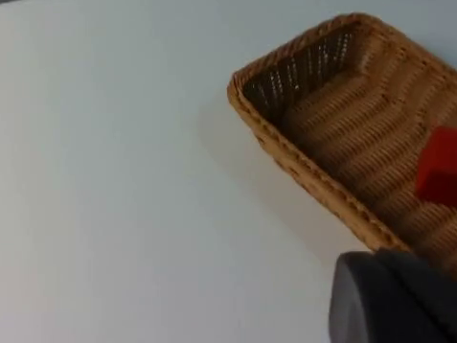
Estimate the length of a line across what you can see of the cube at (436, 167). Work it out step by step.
Actual span ≈ 6.6 cm
Opposite edges: (436, 128), (436, 203)
Span in the image = 203 - 128 = 75 px
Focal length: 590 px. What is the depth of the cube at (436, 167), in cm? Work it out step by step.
Depth = focal length * actual span / span in the image = 590 * 6.6 / 75 = 51.9 cm
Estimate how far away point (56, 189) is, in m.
0.577
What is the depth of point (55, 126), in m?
0.628
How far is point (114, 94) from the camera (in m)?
0.653
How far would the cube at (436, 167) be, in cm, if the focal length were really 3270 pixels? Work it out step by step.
Depth = focal length * actual span / span in the image = 3270 * 6.6 / 75 = 287.8 cm
